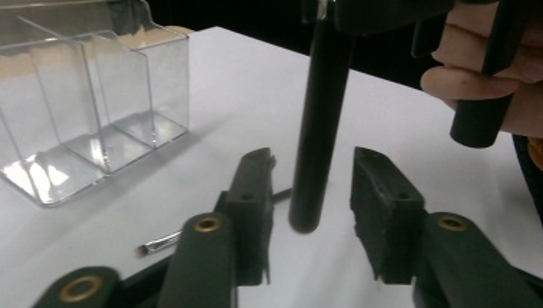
Work out how far point [400, 113] is from the camera's viewpoint. (Unit: inches) Number only.
=> 15.4
Is point [174, 237] more in the foreground than point [184, 192]?
=> Yes.
How far from point [184, 192] is point [317, 271]? (Unit: inches) Number only.
=> 4.2
Give the depth of point [192, 122] relative to the camera. (Unit: inches) Number only.
=> 11.9
